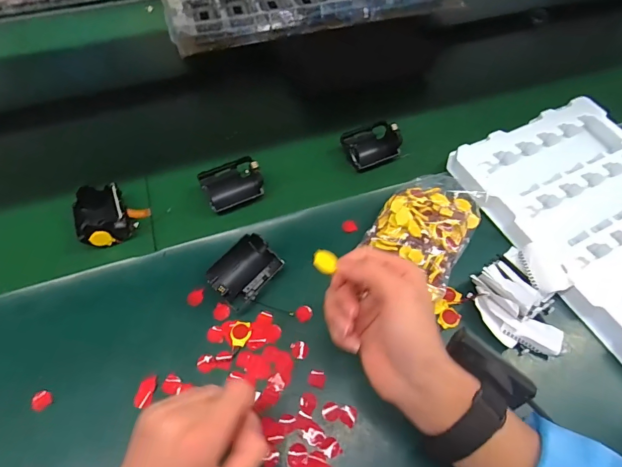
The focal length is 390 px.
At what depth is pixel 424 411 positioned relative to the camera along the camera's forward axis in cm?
28.3

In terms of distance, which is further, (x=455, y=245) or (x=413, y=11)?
(x=413, y=11)

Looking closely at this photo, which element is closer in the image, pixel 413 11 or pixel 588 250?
pixel 588 250

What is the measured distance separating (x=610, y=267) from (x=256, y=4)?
65.0 cm

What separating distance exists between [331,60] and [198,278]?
44.6 centimetres

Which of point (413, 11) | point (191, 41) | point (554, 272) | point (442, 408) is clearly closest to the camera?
point (442, 408)

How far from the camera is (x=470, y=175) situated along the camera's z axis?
479 millimetres

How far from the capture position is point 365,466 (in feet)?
1.09

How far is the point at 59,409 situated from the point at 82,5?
0.79 m

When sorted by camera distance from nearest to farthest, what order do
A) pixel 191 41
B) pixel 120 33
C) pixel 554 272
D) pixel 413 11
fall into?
1. pixel 554 272
2. pixel 191 41
3. pixel 413 11
4. pixel 120 33

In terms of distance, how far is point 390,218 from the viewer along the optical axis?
440 mm

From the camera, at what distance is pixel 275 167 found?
527 millimetres

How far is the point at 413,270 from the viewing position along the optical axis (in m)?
0.32

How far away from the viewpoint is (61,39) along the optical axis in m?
0.80

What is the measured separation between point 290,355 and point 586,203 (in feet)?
1.32

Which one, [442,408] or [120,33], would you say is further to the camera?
[120,33]

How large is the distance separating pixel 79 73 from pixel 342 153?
0.62m

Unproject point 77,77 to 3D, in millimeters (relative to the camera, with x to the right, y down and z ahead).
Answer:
(-477, -318, 825)

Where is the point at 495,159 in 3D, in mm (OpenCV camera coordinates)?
(235, -94, 491)

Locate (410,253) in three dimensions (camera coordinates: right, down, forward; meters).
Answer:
(0.105, 0.021, 0.411)

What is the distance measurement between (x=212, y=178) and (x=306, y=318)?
214 mm

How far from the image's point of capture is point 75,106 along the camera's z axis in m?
0.64

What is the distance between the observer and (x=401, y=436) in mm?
339
